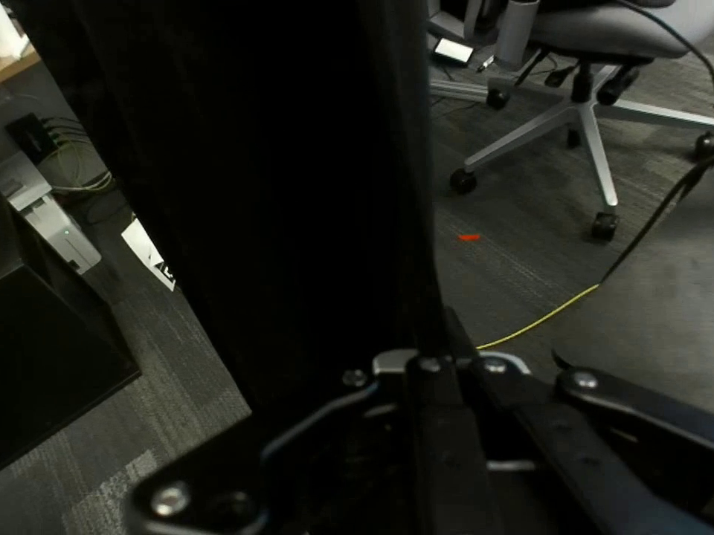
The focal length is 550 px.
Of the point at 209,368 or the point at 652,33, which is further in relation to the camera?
the point at 209,368

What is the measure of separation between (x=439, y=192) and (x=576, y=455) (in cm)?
163.5

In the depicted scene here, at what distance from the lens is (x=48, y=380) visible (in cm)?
130.9

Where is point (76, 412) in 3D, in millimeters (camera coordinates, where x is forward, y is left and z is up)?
(1421, 746, -388)

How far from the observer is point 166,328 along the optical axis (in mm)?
1564

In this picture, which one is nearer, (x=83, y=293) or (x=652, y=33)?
(x=652, y=33)

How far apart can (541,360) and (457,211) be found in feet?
1.74

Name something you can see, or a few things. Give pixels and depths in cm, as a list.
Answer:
- swivel chair [605, 33]: 109.9 cm

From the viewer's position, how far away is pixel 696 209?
0.50m

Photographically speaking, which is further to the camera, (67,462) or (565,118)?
(565,118)

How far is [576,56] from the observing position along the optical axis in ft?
3.89

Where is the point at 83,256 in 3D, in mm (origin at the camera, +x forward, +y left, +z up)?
(1794, 918, 36)

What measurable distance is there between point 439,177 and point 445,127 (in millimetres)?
242

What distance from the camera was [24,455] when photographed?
139.2 cm

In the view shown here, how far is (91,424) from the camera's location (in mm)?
1411

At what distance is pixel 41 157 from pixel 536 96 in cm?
178.4

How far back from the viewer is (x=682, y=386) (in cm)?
40.4

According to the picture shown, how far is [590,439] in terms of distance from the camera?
9.6 cm
